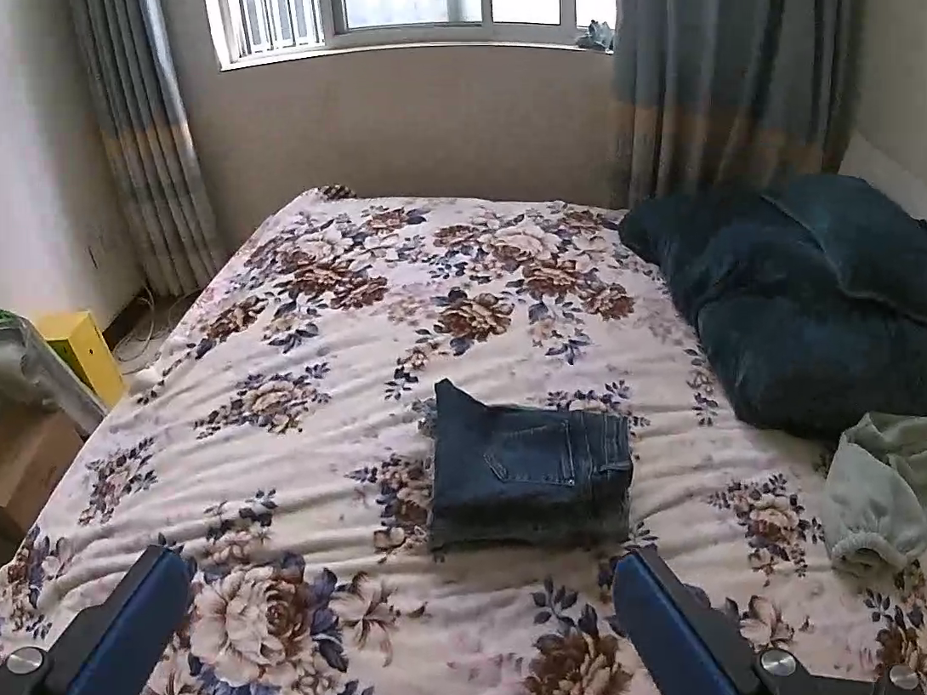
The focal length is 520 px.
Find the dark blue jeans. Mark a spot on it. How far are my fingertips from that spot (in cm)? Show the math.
Where the fingertips would meet: at (396, 529), depth ≈ 13.1 cm
Dark blue jeans: at (530, 480), depth ≈ 59.4 cm
Forward = object depth − fingertip depth = 59.4 − 13.1 = 46.3 cm
Right of the fingertips ≈ 15.5 cm
Down from the fingertips ≈ 6.7 cm
Total distance = √(forward² + right² + down²) = √(46.3² + 15.5² + 6.7²) = 49.3 cm
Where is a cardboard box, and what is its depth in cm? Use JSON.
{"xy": [11, 458], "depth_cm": 109.8}
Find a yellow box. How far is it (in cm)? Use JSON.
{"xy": [79, 352], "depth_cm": 130.7}
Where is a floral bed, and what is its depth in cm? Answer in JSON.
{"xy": [309, 637], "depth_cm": 54.6}
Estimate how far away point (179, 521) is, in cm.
67.5
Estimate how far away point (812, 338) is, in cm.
64.7
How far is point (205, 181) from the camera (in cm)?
171.6
